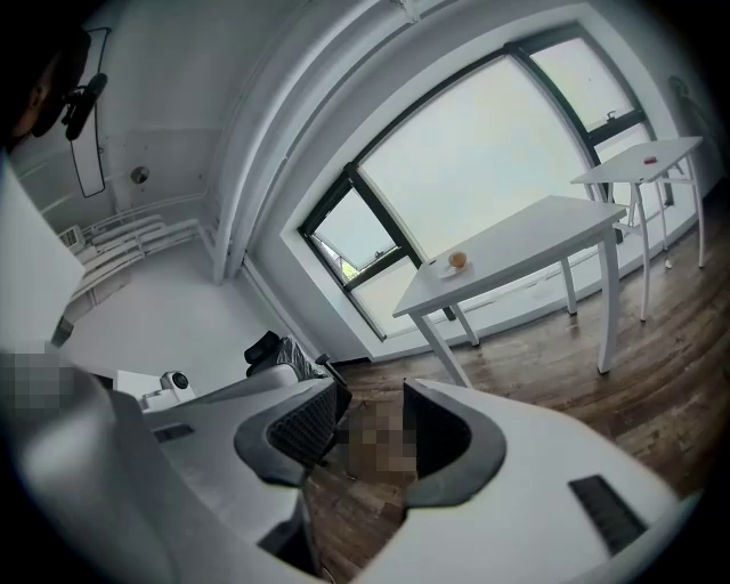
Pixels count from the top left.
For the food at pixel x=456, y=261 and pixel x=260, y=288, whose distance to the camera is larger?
Pixel x=260, y=288 is deeper.
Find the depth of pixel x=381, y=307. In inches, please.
The camera is 76.7 in from pixel x=381, y=307.
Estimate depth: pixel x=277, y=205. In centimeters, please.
That's 148.9 cm.
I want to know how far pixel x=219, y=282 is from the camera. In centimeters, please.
182.4 cm, roughly.
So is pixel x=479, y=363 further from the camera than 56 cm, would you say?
Yes.
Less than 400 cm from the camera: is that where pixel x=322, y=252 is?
Yes.
